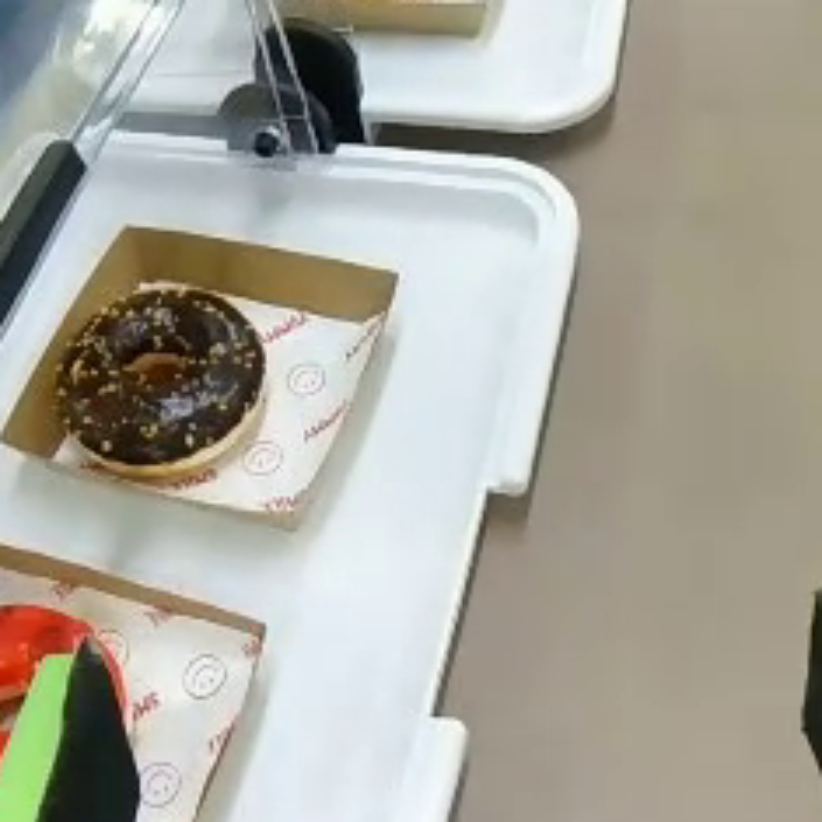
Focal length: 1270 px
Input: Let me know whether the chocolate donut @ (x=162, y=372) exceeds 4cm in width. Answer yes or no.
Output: yes
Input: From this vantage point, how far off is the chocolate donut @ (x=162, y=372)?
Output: about 54.4cm
